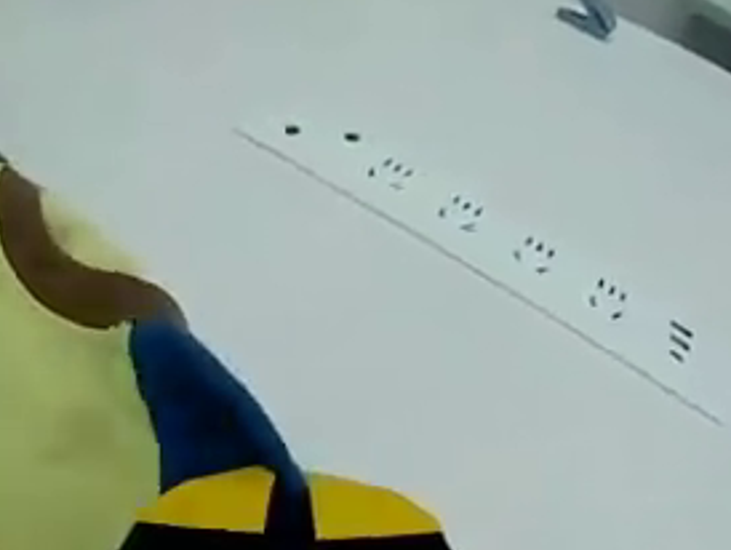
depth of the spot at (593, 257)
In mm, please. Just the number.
222
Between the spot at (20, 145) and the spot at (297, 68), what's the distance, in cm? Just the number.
15.6
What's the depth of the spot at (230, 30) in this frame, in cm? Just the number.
32.2
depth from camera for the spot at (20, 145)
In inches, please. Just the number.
9.2
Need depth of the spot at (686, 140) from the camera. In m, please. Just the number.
0.292
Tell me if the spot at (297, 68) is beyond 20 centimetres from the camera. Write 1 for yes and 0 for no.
1
